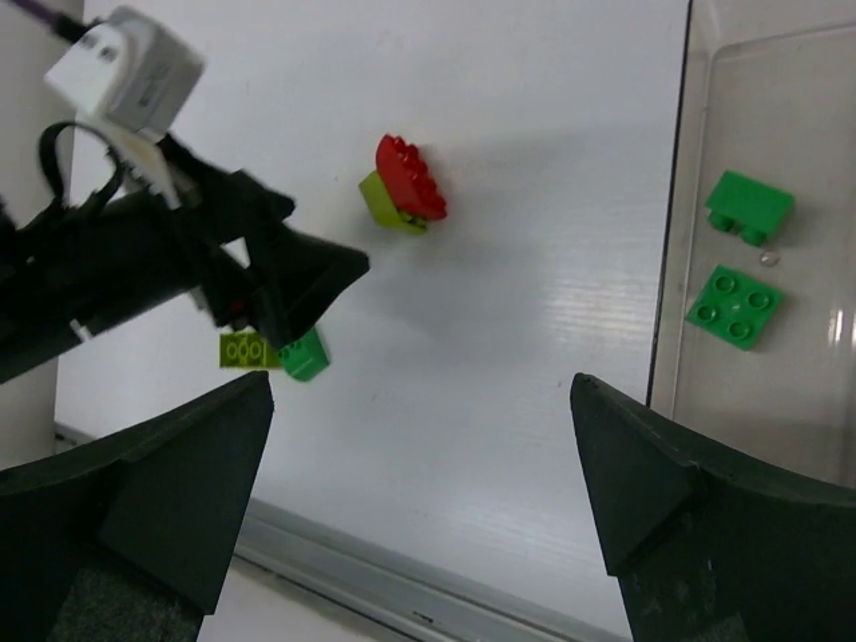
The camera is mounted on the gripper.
<question>In top-left-origin pixel coordinates, would checking whether the y of the green brick at (304, 357) exceeds the y of the red lego at (403, 170) return true?
1: yes 2: no</question>
<answer>1: yes</answer>
<question>Suppose the red lego at (403, 170) gets carried past the green lego at (736, 306) to its far side. Would it go left or right across the image?
1: left 2: right</question>
<answer>2: right</answer>
<question>If someone wrongly assumed the green brick at (304, 357) and the green lego at (736, 306) were equally far from the camera, would they underestimate or overestimate how big the green brick at (304, 357) is compared with the green lego at (736, 306)?
1: underestimate 2: overestimate</question>
<answer>1: underestimate</answer>
<question>If a detector's box slid from the green lego at (736, 306) onto the red lego at (403, 170) by mistake, did it slide right or left?
1: left 2: right</question>
<answer>1: left</answer>
